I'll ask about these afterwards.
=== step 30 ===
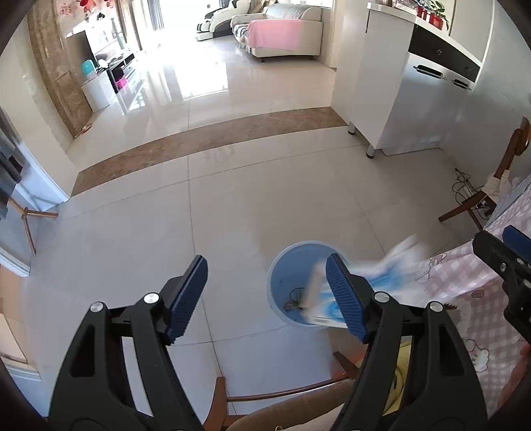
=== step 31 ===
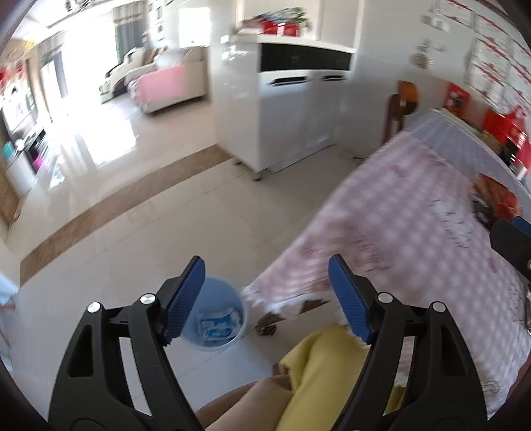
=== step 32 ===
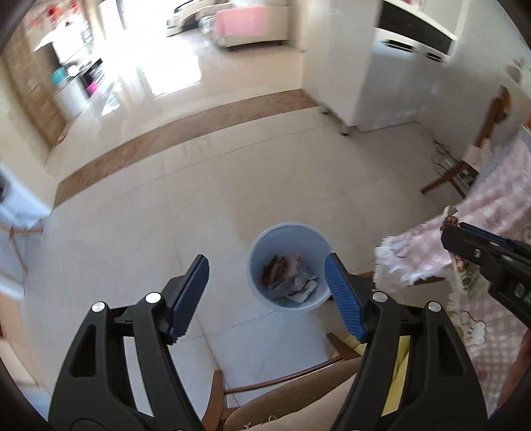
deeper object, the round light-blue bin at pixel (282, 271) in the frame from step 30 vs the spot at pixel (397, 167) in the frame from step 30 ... The spot at pixel (397, 167) in the frame from step 30
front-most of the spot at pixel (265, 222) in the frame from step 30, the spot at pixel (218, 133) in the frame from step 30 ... The spot at pixel (265, 222) in the frame from step 30
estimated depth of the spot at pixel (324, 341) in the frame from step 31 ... 0.30 m
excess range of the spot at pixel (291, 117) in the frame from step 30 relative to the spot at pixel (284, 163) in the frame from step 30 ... 0.25 m
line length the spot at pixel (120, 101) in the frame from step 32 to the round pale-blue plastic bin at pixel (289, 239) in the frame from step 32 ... 2.11 m
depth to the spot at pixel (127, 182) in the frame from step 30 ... 1.02 m
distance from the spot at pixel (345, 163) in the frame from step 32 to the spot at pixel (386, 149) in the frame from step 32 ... 0.35 m
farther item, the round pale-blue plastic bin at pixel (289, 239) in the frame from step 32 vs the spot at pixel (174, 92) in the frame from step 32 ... The spot at pixel (174, 92) in the frame from step 32
